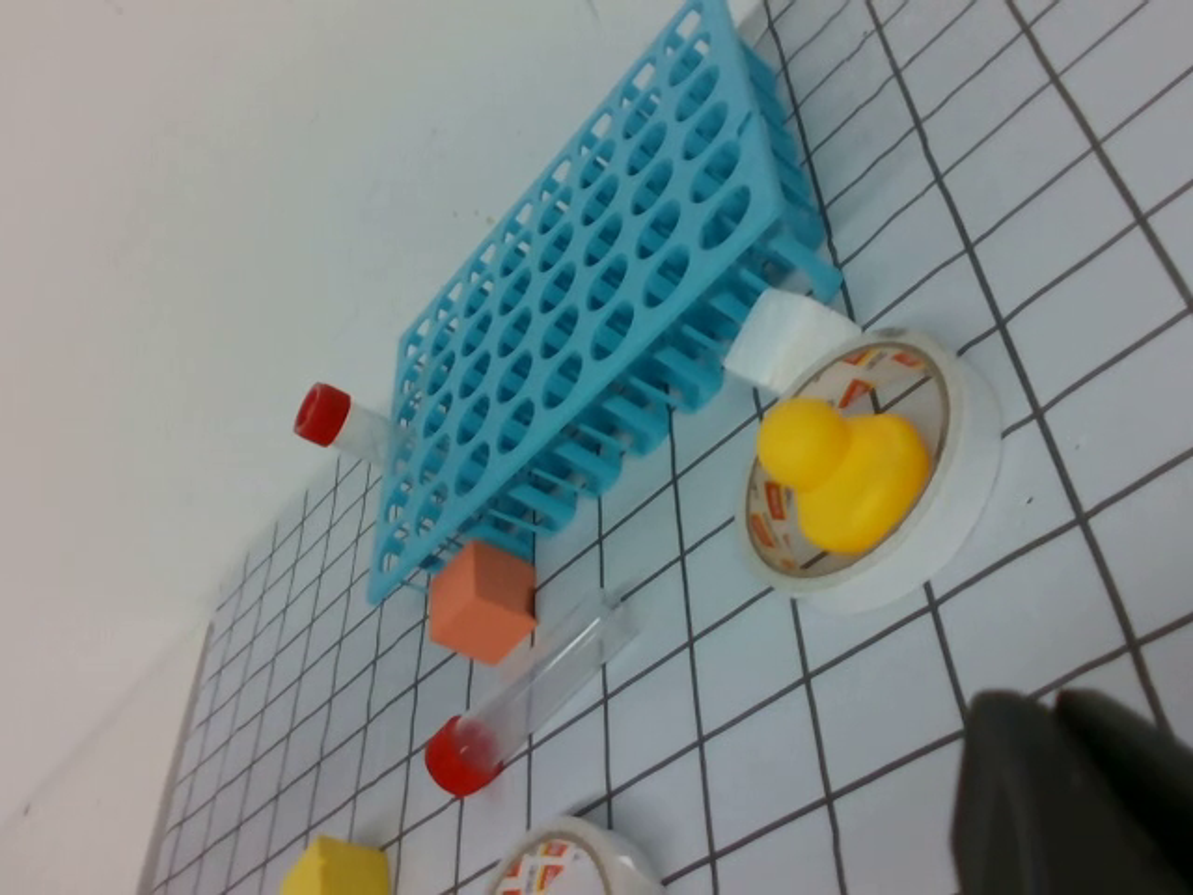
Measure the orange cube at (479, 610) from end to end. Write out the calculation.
True size ≈ 4.6 cm
Edge pixels: (461, 651), (506, 553)
Size in the image = sqrt((506 - 461)^2 + (651 - 553)^2) = 108 px
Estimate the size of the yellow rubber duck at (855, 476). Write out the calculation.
True size ≈ 4.7 cm
Edge pixels: (810, 400), (889, 531)
Size in the image = sqrt((889 - 810)^2 + (531 - 400)^2) = 153 px
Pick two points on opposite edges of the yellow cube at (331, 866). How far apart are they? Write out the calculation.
True size ≈ 3.9 cm
Edge pixels: (293, 866), (386, 866)
Size in the image = 386 - 293 = 93 px
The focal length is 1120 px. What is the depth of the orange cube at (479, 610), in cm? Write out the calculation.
Distance from the camera = focal length * true size / size in the image = 1120 * 4.6 / 108 = 47.7 cm
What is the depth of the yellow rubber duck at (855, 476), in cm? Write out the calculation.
Distance from the camera = focal length * true size / size in the image = 1120 * 4.7 / 153 = 34.4 cm
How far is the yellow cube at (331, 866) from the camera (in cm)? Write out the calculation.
Distance from the camera = focal length * true size / size in the image = 1120 * 3.9 / 93 = 47.0 cm
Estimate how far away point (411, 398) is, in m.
0.60
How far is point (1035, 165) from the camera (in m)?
0.36
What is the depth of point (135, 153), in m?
0.66
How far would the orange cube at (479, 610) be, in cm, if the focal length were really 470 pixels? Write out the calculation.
Distance from the camera = focal length * true size / size in the image = 470 * 4.6 / 108 = 20.0 cm
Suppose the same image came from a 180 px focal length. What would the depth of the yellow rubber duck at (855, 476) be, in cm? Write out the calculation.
Distance from the camera = focal length * true size / size in the image = 180 * 4.7 / 153 = 5.5 cm
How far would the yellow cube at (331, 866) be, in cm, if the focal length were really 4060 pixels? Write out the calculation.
Distance from the camera = focal length * true size / size in the image = 4060 * 3.9 / 93 = 170.3 cm
